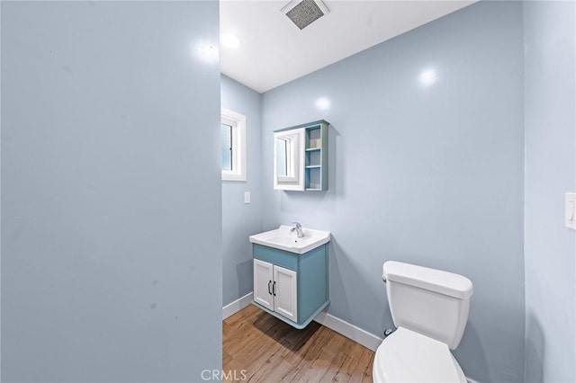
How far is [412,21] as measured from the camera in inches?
53.9

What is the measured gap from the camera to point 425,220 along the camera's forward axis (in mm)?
1402

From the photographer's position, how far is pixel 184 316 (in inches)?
19.6

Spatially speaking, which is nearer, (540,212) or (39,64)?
(39,64)

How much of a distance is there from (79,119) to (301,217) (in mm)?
1814

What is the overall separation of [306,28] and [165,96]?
4.65 feet

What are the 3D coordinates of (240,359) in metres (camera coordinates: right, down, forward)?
(-0.36, 1.26, 1.51)

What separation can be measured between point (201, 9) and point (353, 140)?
4.67 ft

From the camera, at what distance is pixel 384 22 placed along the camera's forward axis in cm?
138

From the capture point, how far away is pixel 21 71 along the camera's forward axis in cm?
30

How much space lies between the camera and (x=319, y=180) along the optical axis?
1.92 metres

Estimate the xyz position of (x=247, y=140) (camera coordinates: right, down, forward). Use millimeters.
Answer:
(-450, -558, 2211)

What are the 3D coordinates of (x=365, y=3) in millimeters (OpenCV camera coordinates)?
(479, -1160, 1238)

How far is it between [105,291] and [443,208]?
1.68 m

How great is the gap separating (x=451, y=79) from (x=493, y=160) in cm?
58

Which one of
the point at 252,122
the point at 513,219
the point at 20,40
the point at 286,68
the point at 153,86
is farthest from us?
the point at 252,122

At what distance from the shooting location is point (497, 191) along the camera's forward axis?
3.89ft

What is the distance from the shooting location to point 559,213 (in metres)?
0.78

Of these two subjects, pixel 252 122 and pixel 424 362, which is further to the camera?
pixel 252 122

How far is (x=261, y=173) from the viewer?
7.80ft

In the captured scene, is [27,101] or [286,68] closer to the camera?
[27,101]

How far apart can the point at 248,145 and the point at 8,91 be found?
197cm

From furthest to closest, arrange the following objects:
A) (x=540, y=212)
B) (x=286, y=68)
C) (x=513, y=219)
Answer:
(x=286, y=68) → (x=513, y=219) → (x=540, y=212)
